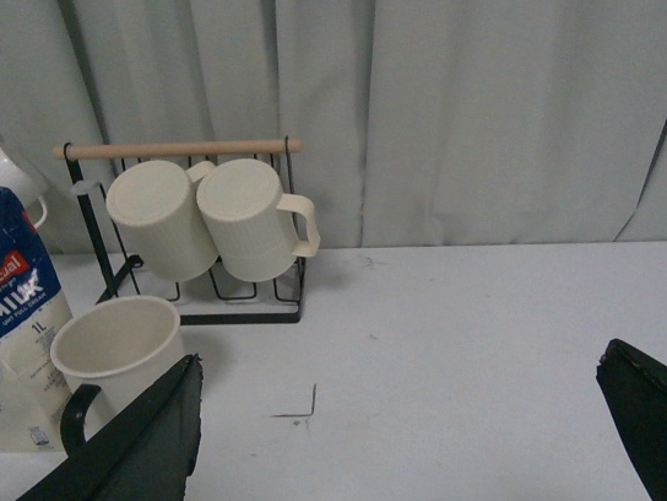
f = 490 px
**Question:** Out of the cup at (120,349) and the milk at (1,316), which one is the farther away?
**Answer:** The cup, it's more distant.

